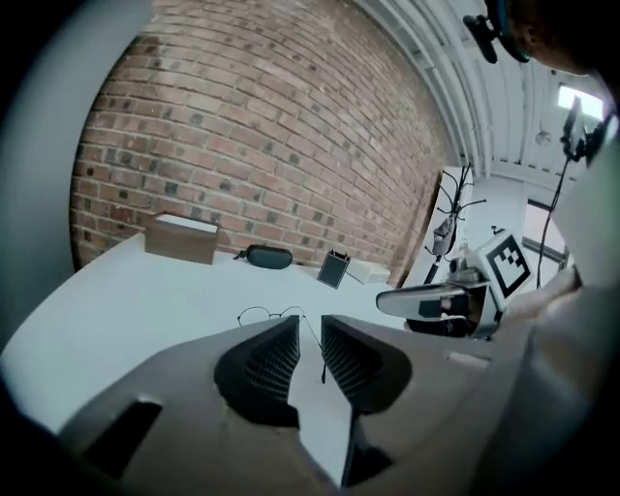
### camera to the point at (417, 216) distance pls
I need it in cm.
109.5 cm

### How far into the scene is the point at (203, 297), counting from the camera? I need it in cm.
25.2 cm

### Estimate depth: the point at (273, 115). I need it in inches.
15.9 in

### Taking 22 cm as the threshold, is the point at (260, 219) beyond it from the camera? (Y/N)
Y

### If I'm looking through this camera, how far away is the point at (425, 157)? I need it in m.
0.916 m

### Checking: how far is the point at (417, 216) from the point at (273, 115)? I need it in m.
1.274 m

